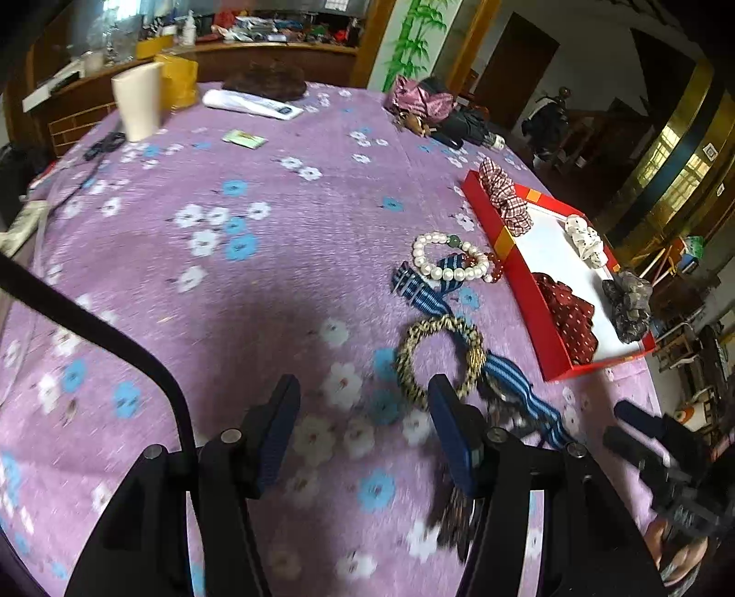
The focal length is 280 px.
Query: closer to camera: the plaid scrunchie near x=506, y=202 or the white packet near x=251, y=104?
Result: plaid scrunchie
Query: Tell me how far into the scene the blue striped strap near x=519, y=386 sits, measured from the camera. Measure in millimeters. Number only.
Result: 166
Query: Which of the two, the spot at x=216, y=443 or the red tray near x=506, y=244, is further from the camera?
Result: red tray near x=506, y=244
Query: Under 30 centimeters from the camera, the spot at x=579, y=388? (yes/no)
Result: Yes
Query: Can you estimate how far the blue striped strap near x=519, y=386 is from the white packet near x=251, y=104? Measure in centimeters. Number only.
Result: 46.5
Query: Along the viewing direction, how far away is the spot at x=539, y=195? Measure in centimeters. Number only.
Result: 34.1
